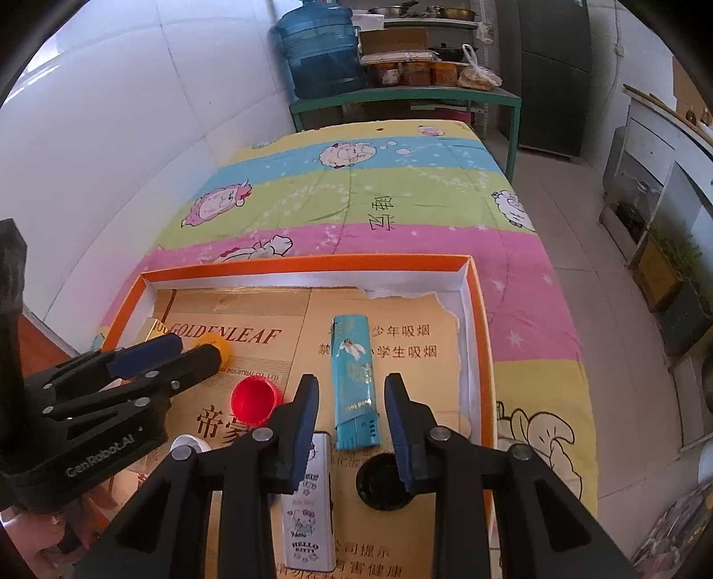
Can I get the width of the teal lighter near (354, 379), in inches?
The width across the teal lighter near (354, 379) works out to 0.9 inches.

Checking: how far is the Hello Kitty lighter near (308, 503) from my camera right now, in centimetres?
Measured from the camera, the Hello Kitty lighter near (308, 503) is 10.8 centimetres away.

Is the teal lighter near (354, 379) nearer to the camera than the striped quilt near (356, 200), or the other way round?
Between the striped quilt near (356, 200) and the teal lighter near (354, 379), the lens is nearest to the teal lighter.

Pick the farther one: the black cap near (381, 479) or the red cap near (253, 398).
From the camera's viewpoint, the farther of the black cap near (381, 479) and the red cap near (253, 398) is the red cap.

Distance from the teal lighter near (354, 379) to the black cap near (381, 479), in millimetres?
The actual distance between the black cap near (381, 479) and the teal lighter near (354, 379) is close to 55 millimetres.

